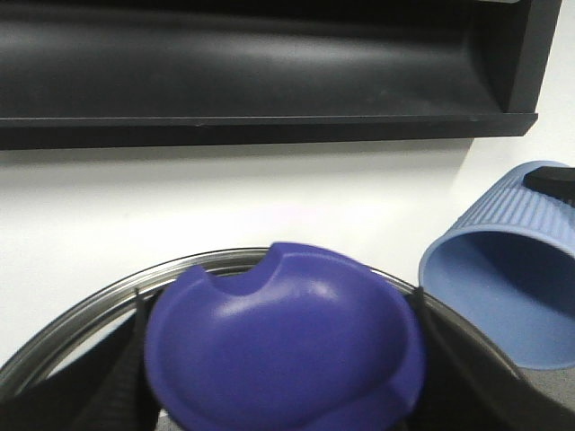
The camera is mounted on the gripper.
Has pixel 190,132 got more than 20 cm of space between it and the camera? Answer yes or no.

Yes.

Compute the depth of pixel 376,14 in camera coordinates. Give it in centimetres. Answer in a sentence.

The range from the camera to pixel 376,14 is 38.8 cm.

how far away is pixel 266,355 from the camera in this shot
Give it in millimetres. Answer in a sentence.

The distance from the camera to pixel 266,355 is 93 mm.

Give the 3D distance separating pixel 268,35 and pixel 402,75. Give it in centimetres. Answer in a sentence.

distance from pixel 268,35 to pixel 402,75 is roughly 12.6 cm

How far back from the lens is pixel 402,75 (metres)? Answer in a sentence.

Seen from the camera, pixel 402,75 lies at a depth of 0.399 m.

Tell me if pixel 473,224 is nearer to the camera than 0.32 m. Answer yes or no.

Yes.

